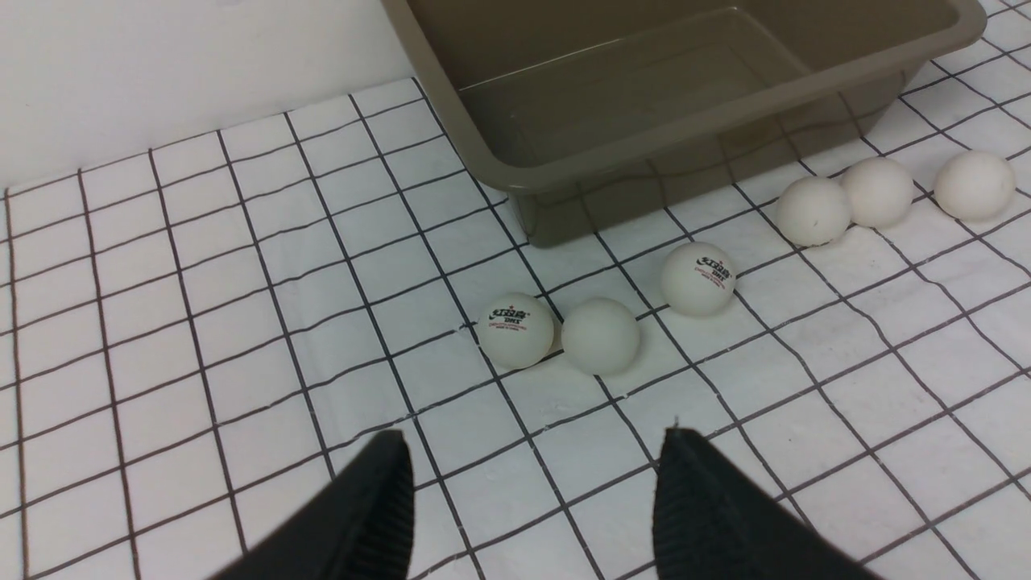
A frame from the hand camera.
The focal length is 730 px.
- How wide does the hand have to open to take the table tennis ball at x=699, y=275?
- 0.038 metres
